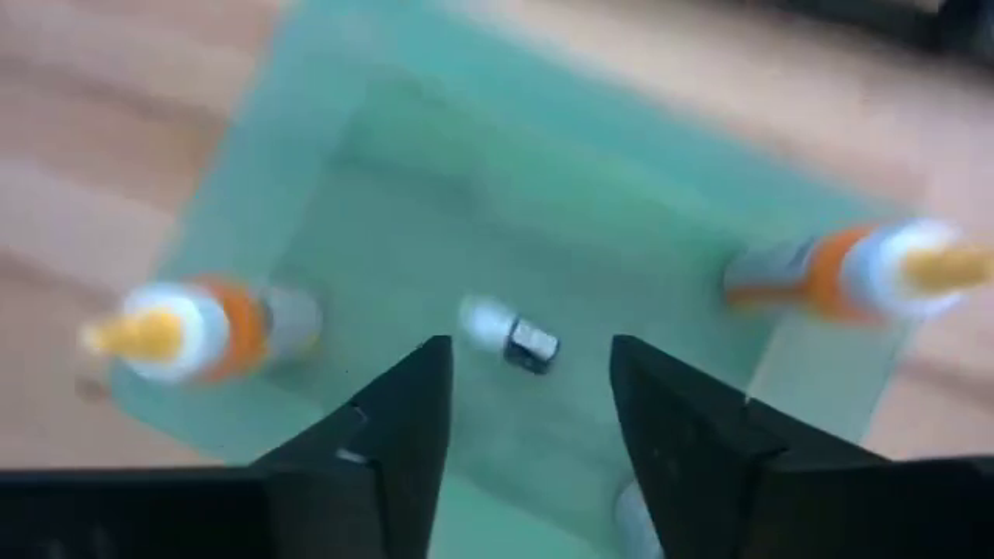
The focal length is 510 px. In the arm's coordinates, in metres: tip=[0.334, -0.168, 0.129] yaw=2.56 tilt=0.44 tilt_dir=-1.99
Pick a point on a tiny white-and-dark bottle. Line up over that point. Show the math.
Tiny white-and-dark bottle: pixel (513, 333)
Where the gripper would land: (538, 338)
Gap right in the picture ≈ -0.012 m
Gap up in the picture ≈ 0.003 m
Picture right, in the arm's axes = (cos(yaw), sin(yaw)) = (cos(2.56), sin(2.56)) = (-0.836, 0.549)
Picture up, in the arm's axes = (-sin(yaw), cos(yaw)) = (-0.549, -0.836)
Move = gap right · picture right + gap up · picture up = -0.012 · (-0.836, 0.549) + 0.003 · (-0.549, -0.836) = (0.008, -0.009) m
New position = tip + move = (0.334, -0.168) + (0.008, -0.009) = (0.342, -0.177) m
Distance to move = √(0.008² + (-0.009)²) = 0.012 m
Lined up before the move (within 0.02 m)? 0.012 < 0.02, so yes
